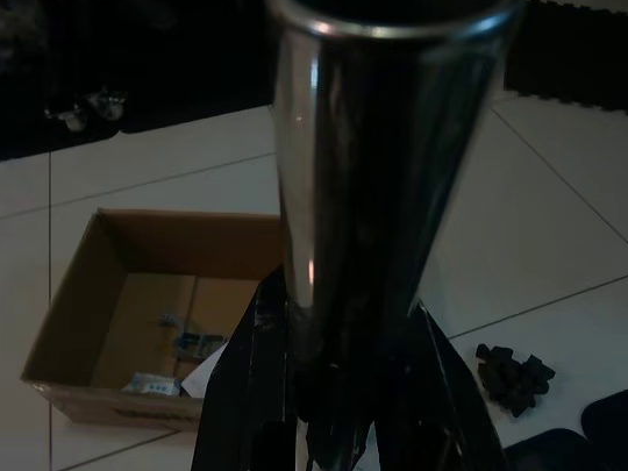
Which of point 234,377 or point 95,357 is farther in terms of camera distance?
point 95,357

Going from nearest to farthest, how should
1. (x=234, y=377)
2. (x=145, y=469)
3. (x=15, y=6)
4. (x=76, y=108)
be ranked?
(x=234, y=377), (x=145, y=469), (x=76, y=108), (x=15, y=6)

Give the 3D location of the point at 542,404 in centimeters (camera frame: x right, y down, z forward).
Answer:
(31.7, 23.5, 65.5)

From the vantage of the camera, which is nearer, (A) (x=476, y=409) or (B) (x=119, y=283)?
(A) (x=476, y=409)

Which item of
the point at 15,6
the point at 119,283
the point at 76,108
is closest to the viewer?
the point at 119,283

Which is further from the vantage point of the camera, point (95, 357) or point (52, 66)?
point (52, 66)

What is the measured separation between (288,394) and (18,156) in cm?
108.7

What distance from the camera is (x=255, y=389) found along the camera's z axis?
2.50 inches

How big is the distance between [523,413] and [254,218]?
0.462 metres

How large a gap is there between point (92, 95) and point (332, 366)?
105.2 cm

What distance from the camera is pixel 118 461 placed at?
1.962ft

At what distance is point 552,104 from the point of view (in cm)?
106.5

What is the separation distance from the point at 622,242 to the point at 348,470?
922mm

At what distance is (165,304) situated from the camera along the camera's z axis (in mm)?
725

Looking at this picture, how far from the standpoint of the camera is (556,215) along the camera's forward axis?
34.28 inches

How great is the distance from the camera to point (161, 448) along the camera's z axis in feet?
1.996

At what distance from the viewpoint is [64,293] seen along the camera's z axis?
0.571 metres

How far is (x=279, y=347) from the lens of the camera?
0.069 metres

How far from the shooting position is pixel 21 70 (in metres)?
1.089

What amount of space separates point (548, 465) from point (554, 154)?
2.020 feet

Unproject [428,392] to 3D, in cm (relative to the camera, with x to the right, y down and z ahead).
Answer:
(1.6, 2.2, 6.6)

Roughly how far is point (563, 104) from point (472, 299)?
59.9cm

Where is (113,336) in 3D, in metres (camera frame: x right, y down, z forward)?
(-0.305, 0.154, 0.688)
